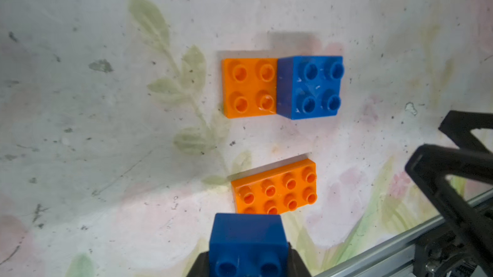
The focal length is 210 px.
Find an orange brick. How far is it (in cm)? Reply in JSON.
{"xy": [280, 190], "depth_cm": 15.3}
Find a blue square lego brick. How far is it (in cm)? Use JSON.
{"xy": [247, 241], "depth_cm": 8.3}
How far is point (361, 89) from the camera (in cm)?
16.4
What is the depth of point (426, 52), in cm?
17.5
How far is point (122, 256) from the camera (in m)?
0.137
